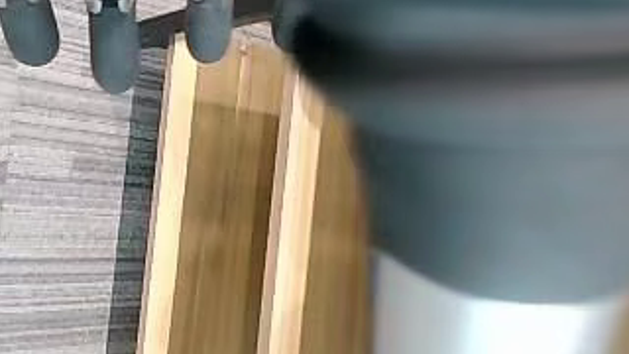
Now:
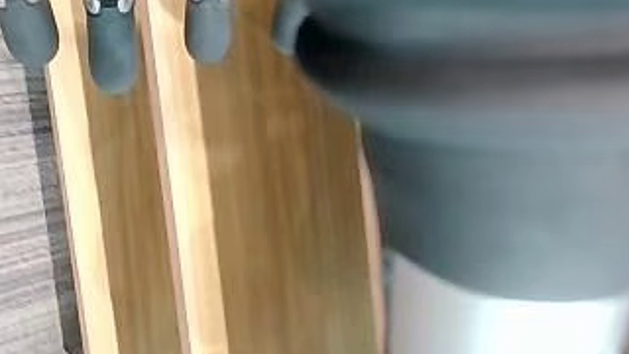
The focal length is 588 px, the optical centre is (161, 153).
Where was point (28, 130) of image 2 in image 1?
[120, 183]
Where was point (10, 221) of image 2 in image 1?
[85, 262]
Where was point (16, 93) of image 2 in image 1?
[118, 147]
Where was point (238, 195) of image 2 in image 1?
[335, 291]
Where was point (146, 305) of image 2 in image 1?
out of view
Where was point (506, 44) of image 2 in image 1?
on the gripper
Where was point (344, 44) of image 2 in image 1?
on the gripper
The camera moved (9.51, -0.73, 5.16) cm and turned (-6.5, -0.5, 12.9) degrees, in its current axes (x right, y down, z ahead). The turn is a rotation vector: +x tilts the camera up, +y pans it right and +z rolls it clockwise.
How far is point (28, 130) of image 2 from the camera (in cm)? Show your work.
Match in image 1: (120, 183)
Lens distortion: small
Without the rotation = (120, 183) rotated by (6.5, 0.5, -12.9) degrees = (125, 125)
Disparity in x = 125 - 28 = 97 px
Pixels from centre = 125 - 161 = -36 px
Depth = (focal length * move right - pixels from centre * move ahead) / disparity = (588 * 9.51 - (-36) * 5.16) / 97 = (5591.88 - (-185.76)) / 97 = 5777.64 / 97 = 59.6 cm
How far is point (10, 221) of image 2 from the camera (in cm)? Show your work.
Match in image 1: (85, 262)
Lens distortion: small
Without the rotation = (85, 262) rotated by (6.5, 0.5, -12.9) degrees = (110, 208)
Disparity in x = 110 - 10 = 100 px
Pixels from centre = 110 - 161 = -51 px
Depth = (focal length * move right - pixels from centre * move ahead) / disparity = (588 * 9.51 - (-51) * 5.16) / 100 = (5591.88 - (-263.16)) / 100 = 5855.04 / 100 = 58.6 cm
